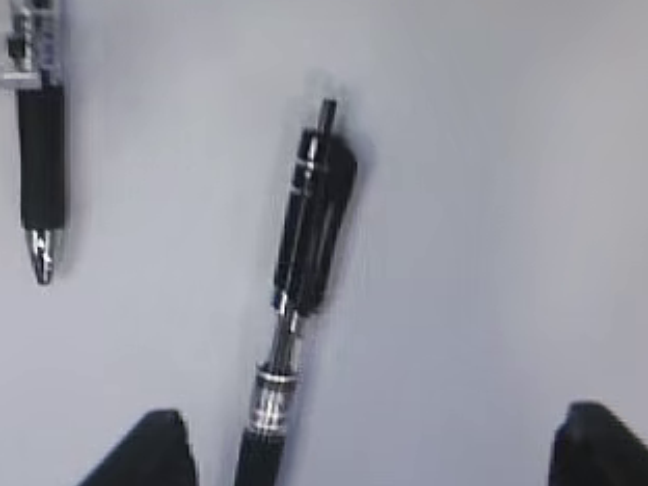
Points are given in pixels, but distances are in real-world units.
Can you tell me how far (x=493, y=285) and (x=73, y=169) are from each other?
11.7cm

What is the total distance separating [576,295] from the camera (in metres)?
0.266

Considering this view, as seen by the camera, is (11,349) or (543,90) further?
(11,349)

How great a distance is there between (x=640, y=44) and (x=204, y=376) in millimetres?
146

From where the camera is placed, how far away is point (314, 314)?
0.905ft

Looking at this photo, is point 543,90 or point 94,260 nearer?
point 543,90

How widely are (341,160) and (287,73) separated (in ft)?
0.089

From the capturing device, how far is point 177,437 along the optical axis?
0.110m

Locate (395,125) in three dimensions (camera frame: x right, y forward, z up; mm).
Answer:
(19, 264, 31)

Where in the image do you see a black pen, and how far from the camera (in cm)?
[289,356], 27.4 cm

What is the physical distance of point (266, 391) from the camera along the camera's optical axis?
27.3cm

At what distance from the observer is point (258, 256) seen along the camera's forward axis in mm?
276

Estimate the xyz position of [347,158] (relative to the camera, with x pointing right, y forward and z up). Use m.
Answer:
(0.006, 0.262, 0.022)

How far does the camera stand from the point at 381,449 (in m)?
0.282

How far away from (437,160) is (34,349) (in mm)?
124

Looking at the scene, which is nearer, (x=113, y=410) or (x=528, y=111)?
(x=528, y=111)

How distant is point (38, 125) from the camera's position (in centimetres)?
26.7

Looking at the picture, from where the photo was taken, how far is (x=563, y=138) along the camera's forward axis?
25.9 centimetres
